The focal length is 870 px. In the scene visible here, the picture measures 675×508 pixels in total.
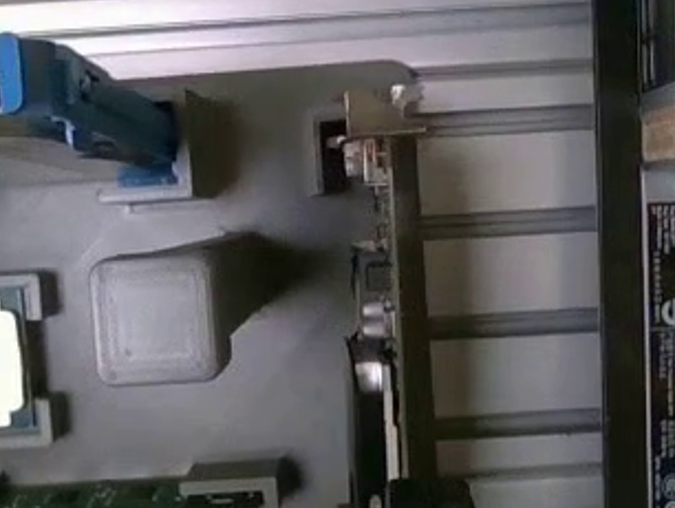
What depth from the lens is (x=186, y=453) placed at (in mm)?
336

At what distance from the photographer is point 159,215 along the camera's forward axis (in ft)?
1.097

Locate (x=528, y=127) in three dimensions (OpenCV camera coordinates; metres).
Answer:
(0.074, -0.049, 0.333)

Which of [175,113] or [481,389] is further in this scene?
[481,389]

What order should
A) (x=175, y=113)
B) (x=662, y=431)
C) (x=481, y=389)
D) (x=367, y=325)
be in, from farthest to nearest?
(x=481, y=389)
(x=662, y=431)
(x=175, y=113)
(x=367, y=325)

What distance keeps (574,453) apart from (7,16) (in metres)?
0.280

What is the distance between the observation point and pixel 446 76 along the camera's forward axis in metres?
0.334

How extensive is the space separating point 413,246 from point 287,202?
0.167 feet

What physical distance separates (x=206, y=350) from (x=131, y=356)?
0.055 feet

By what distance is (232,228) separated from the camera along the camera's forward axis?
0.333 m

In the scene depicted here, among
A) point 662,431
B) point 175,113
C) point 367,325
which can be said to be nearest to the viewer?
point 367,325

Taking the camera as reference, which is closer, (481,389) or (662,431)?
(662,431)

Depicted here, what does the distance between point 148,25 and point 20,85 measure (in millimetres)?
175

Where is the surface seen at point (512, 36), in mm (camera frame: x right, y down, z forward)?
(68, -84, 331)

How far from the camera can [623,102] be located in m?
0.312

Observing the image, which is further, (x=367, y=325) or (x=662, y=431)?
(x=662, y=431)

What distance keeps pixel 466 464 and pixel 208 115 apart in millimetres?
167

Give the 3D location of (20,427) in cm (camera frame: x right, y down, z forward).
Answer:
(-11.8, 6.5, 32.8)

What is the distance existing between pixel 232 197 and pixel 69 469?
0.122 m

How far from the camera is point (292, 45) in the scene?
1.100 ft

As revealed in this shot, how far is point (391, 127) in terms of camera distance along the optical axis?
0.210 m

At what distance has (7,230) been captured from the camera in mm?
336

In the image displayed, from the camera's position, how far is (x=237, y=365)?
0.335 metres
